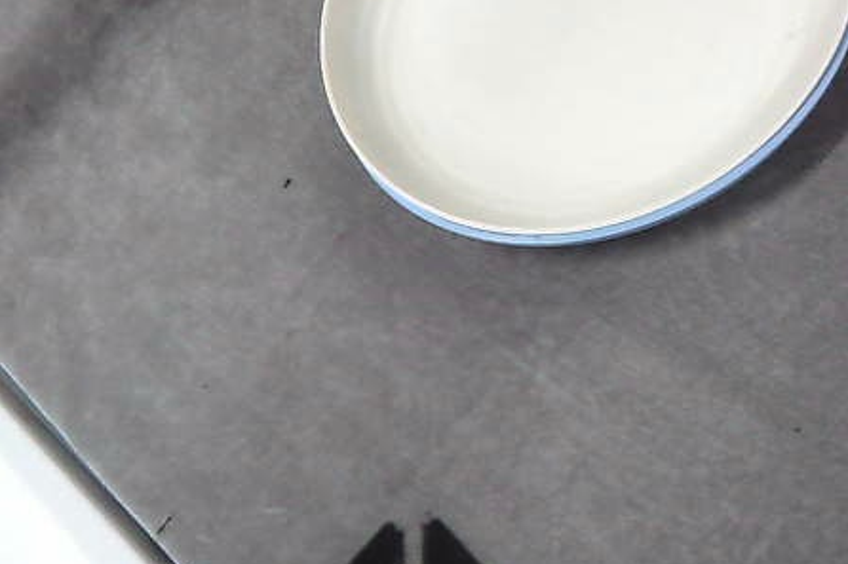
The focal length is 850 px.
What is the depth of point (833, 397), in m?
0.273
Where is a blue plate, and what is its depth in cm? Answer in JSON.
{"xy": [622, 228], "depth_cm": 29.4}
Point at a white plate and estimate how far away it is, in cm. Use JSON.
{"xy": [594, 52], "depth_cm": 34.3}
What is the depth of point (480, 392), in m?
0.320
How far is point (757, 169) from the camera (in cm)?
30.8
